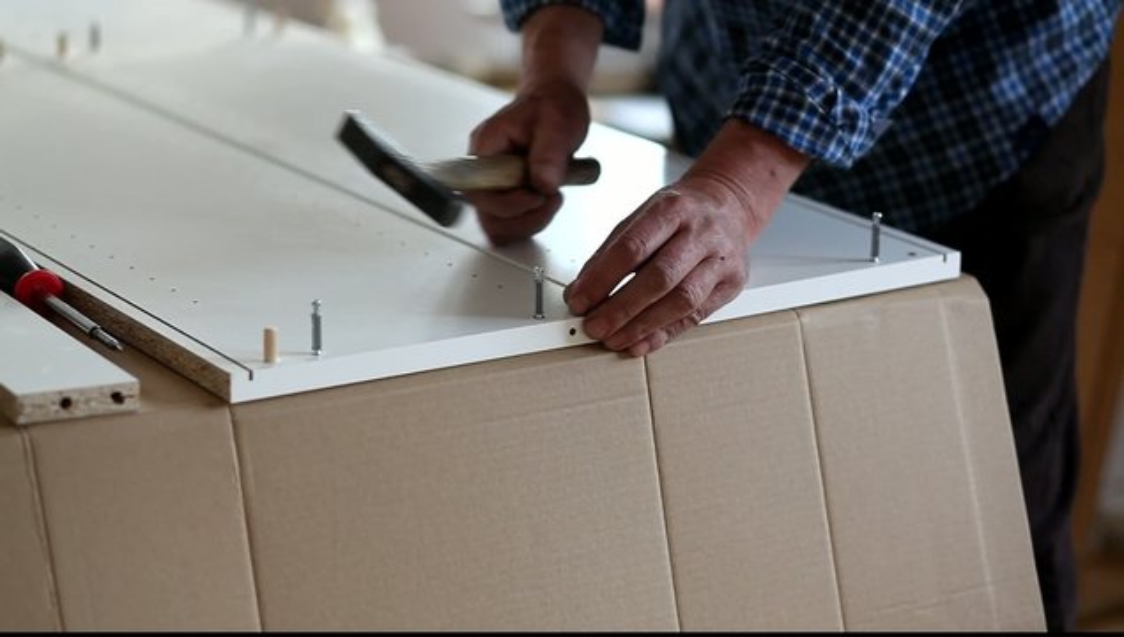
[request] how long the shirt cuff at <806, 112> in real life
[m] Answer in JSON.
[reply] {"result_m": 0.12}
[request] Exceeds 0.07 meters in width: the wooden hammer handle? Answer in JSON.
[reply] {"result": false}
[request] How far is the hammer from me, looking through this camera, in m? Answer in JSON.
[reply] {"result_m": 2.27}
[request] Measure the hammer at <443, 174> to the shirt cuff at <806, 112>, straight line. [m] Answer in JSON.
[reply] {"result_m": 0.31}
